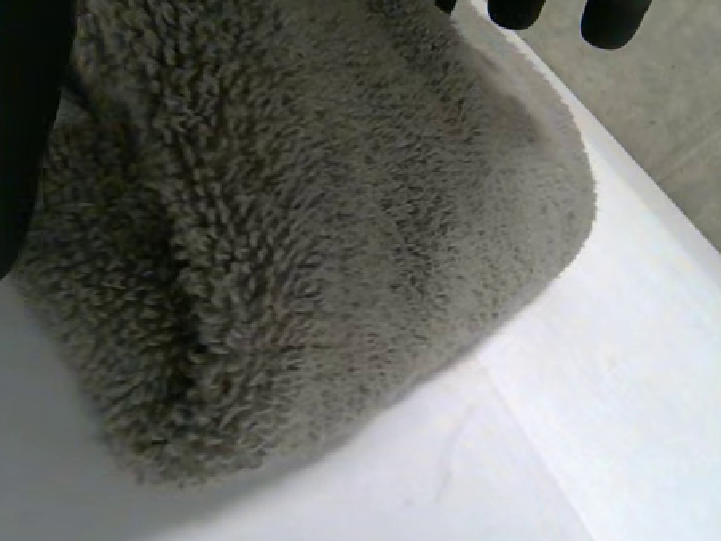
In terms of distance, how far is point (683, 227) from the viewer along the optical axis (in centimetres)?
58.3

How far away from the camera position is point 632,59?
2.224 ft

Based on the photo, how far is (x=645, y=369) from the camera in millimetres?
266

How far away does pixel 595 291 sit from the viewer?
290mm

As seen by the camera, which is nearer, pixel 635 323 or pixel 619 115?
pixel 635 323

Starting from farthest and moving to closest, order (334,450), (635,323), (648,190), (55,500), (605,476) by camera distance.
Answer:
(648,190) > (635,323) > (605,476) > (334,450) > (55,500)

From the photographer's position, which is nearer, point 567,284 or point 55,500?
point 55,500

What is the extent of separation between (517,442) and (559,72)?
646 millimetres

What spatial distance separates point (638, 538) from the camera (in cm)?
18.1

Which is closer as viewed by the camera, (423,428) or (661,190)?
(423,428)

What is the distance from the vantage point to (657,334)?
307 mm

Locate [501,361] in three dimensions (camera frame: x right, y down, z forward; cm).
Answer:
(4.3, 2.8, 19.7)

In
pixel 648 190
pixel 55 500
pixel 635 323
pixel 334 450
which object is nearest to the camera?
pixel 55 500

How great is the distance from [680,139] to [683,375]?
1.451 ft

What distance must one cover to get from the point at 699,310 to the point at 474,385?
10.81 inches

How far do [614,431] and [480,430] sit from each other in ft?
0.231

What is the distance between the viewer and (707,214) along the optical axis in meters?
0.640

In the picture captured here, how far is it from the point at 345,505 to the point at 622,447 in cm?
12.3

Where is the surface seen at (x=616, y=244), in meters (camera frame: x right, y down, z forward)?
(0.145, -0.015, 0.367)

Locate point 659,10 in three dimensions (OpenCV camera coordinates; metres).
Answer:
(0.311, -0.272, 0.660)

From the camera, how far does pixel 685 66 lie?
2.125 feet

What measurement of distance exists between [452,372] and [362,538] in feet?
0.214

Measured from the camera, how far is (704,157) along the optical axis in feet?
2.097
